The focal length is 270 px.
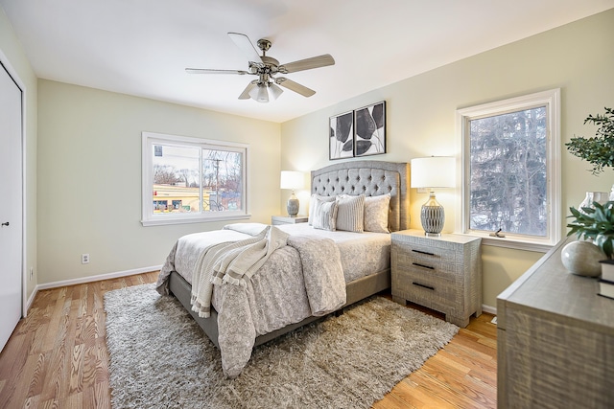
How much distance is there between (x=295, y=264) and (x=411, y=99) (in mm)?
2391

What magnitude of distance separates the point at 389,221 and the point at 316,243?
1394mm

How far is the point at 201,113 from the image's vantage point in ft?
14.0

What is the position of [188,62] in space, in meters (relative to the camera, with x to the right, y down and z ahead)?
(-1.21, -1.45, 2.78)

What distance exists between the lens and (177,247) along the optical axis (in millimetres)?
2697

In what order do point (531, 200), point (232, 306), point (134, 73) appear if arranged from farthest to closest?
point (134, 73) > point (531, 200) > point (232, 306)

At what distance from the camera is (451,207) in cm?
286

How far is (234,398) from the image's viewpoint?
4.86 feet

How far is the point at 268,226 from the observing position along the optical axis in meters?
2.32

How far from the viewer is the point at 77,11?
199cm

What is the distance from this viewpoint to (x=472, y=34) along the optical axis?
2275mm

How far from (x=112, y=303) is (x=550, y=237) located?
161 inches

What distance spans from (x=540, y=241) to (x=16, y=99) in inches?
184

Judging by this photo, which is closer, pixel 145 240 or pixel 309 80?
pixel 309 80

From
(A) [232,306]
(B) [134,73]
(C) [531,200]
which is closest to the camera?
(A) [232,306]

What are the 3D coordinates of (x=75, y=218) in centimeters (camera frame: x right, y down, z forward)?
(-285, 18, 334)

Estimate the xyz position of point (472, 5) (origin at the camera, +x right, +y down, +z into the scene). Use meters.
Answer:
(1.17, -1.41, 1.92)

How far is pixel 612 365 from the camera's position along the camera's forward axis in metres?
0.65

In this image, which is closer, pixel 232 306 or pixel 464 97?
pixel 232 306

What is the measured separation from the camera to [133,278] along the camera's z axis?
3604mm

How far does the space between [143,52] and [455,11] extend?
2.68 meters

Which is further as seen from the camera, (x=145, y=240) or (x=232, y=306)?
(x=145, y=240)

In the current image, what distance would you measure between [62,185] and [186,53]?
2.26 m
